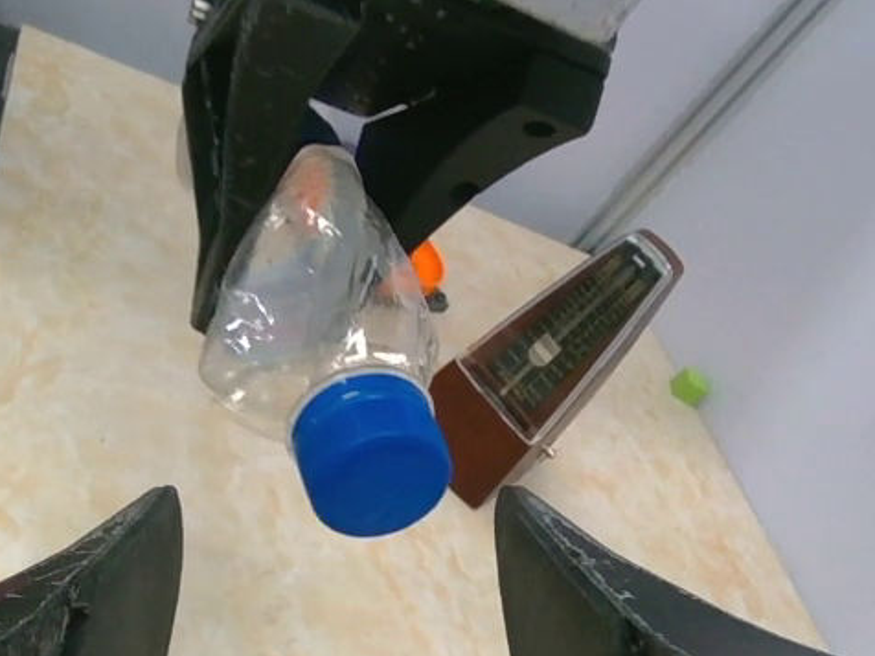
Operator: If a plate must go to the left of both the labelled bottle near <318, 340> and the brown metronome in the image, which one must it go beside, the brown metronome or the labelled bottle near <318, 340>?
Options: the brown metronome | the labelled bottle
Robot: the labelled bottle
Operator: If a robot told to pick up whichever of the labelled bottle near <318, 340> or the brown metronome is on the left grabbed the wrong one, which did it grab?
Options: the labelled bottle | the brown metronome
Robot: the brown metronome
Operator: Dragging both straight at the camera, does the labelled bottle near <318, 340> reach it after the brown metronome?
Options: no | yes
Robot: no
